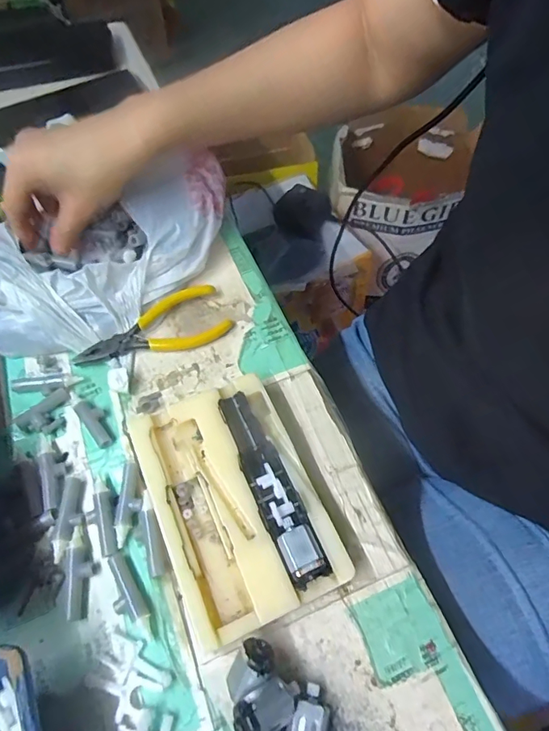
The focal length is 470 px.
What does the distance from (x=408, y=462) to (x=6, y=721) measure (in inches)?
12.88

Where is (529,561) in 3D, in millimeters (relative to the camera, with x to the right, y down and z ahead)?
(168, 130, 307)

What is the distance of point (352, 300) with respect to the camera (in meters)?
0.817

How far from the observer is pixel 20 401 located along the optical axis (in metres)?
0.330

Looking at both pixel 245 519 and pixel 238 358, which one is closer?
pixel 245 519

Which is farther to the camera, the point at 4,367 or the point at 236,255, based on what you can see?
the point at 236,255

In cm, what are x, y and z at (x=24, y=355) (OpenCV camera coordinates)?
(-18.5, -0.7, 34.5)

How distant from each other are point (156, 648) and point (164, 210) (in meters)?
0.296

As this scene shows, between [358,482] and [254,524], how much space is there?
0.074 m

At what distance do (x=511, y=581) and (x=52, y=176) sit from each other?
1.337 ft

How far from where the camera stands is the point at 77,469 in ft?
0.994

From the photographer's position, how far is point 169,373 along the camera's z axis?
338mm

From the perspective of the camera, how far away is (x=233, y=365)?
34.1cm

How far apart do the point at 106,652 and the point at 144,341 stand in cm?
19.7

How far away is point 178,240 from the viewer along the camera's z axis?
1.185ft

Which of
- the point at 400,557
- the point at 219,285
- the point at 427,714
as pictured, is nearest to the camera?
the point at 427,714

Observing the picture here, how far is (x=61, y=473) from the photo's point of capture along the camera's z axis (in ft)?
0.973

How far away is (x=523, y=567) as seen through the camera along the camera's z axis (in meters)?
0.306

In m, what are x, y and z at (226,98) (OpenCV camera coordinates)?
(-0.035, -0.194, 0.339)

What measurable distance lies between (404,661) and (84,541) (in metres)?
0.191

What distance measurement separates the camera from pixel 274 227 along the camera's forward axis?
0.815 m

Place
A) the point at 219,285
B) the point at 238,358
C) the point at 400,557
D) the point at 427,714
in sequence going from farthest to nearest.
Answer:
the point at 219,285 → the point at 238,358 → the point at 400,557 → the point at 427,714

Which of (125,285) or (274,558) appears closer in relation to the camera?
(274,558)
